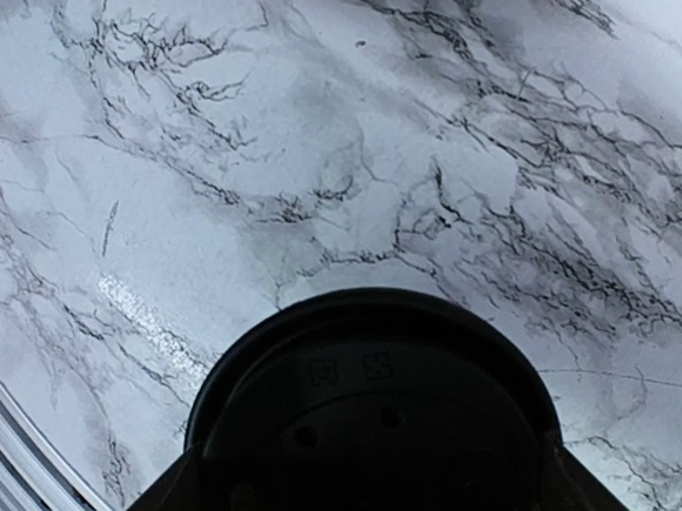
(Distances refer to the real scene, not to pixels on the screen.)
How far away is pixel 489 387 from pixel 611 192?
175 mm

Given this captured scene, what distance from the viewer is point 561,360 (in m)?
0.210

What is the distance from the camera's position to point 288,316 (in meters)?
0.103

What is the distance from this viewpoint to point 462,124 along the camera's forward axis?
219 mm

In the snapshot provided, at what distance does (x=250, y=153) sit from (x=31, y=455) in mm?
220

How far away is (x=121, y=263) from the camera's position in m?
0.225

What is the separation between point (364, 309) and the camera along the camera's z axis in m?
0.102

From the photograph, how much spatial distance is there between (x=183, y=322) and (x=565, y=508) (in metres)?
0.189

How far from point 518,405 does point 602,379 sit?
15.0 cm

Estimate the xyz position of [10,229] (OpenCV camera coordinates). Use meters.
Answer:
(-0.193, -0.013, 0.232)

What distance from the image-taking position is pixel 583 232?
212 mm

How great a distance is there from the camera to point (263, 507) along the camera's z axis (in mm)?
86

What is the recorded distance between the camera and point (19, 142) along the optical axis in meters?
0.234

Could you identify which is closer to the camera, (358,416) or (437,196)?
(358,416)

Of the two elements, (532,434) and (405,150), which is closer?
(532,434)

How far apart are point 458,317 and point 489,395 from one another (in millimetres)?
20

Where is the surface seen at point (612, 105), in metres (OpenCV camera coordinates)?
(0.143, -0.078, 0.214)

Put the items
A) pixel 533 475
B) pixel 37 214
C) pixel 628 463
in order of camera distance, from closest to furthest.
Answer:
pixel 533 475 < pixel 628 463 < pixel 37 214

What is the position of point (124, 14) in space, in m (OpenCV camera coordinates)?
(-0.129, -0.139, 0.234)

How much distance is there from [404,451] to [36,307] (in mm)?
230

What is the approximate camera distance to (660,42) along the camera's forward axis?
21.4 centimetres

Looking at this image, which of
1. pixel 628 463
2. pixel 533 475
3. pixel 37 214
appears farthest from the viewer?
pixel 37 214

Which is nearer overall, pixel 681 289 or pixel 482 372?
pixel 482 372
